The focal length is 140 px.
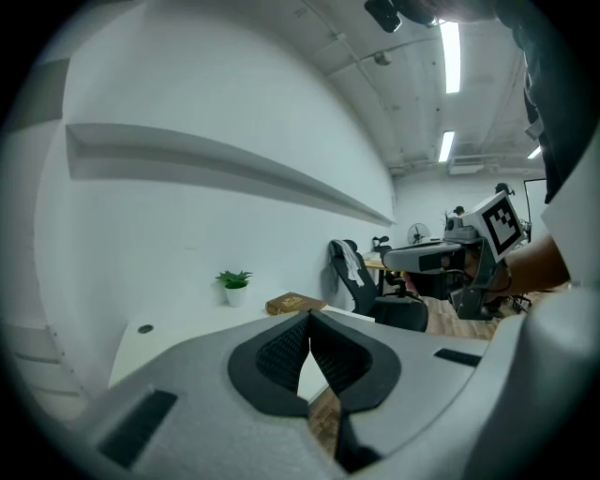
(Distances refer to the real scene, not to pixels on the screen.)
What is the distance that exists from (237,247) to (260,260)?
0.155 m

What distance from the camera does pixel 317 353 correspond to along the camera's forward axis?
90 millimetres

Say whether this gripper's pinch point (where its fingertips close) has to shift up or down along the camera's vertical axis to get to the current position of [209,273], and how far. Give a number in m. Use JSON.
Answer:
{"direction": "down", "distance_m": 0.107}

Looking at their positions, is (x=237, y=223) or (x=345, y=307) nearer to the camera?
(x=237, y=223)

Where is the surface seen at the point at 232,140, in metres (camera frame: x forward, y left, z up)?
(0.514, 0.313, 0.443)

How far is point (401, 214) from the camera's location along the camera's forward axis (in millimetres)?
3700

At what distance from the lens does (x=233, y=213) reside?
0.694m

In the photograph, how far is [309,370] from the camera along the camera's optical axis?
282 millimetres

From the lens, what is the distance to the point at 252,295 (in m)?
0.751

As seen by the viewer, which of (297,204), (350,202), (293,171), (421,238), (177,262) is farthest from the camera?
(421,238)

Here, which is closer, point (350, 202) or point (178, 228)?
point (178, 228)

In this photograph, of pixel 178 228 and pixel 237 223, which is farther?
pixel 237 223

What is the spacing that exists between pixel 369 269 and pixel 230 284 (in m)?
2.089

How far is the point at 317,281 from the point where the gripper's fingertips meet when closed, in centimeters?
114.2

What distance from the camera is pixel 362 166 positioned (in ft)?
5.664

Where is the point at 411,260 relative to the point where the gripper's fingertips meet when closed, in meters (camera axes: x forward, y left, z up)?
(0.045, -0.129, 0.027)

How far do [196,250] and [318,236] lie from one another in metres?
0.909

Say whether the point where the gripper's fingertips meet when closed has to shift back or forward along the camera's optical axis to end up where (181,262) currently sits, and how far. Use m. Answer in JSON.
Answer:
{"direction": "forward", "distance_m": 0.394}

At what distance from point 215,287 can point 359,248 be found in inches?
70.87

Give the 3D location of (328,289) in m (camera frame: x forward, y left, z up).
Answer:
(1.334, -0.245, -0.485)

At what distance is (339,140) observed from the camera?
4.200ft

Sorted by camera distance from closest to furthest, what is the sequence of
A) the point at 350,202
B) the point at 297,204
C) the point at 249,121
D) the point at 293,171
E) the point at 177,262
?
the point at 177,262, the point at 249,121, the point at 293,171, the point at 297,204, the point at 350,202

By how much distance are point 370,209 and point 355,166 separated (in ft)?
2.385

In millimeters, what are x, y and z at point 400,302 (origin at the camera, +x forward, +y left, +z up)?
(705, -576, -372)

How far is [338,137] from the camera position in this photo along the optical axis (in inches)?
50.10

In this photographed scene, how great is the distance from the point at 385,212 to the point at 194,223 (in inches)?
120.90

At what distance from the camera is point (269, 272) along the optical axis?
0.850 meters
